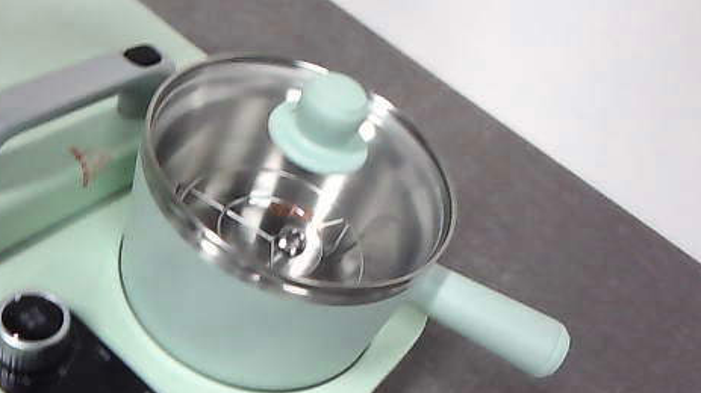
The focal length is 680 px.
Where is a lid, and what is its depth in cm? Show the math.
Position in the image: (333, 154)
Endpoints: (147, 129), (450, 230)
Apparent size = √((450 - 147)² + (230 - 129)²) = 319 px
True size ≈ 15.3 cm
Distance from the camera = focal length × true size / apparent size = 680 × 15.3 / 319 = 32.6 cm
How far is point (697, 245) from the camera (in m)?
0.65
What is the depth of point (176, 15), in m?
0.63
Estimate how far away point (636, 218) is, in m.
0.66
